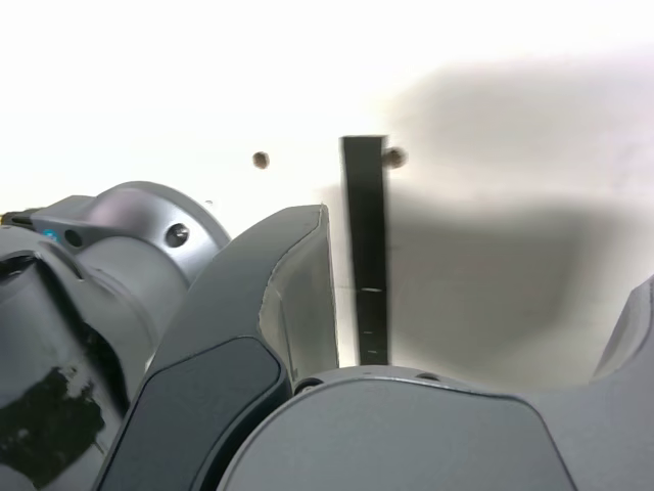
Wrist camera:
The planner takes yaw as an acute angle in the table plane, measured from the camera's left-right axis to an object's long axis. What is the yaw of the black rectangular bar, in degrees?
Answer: 85°
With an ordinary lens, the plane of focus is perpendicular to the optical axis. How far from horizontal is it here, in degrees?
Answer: 34°
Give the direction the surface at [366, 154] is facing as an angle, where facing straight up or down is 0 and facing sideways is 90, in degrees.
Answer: 0°
